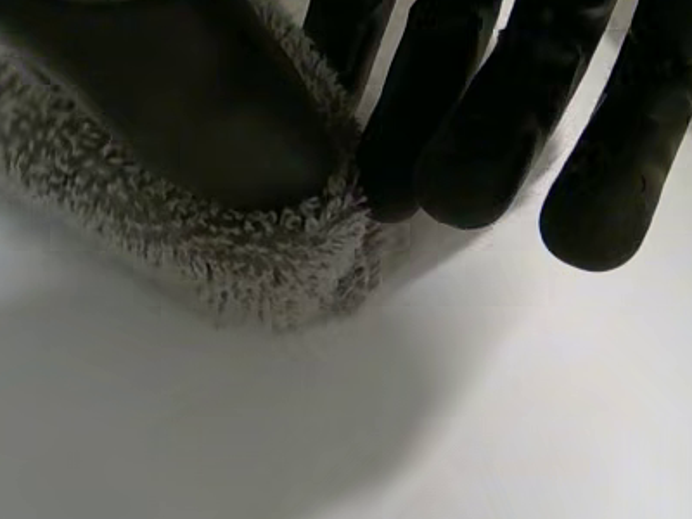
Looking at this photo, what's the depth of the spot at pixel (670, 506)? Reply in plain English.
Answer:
Measured from the camera, the spot at pixel (670, 506) is 7.9 inches away.
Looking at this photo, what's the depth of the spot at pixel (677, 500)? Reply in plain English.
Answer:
Measured from the camera, the spot at pixel (677, 500) is 8.0 inches away.
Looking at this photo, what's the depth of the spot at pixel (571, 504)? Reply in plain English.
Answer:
Measured from the camera, the spot at pixel (571, 504) is 7.0 inches away.
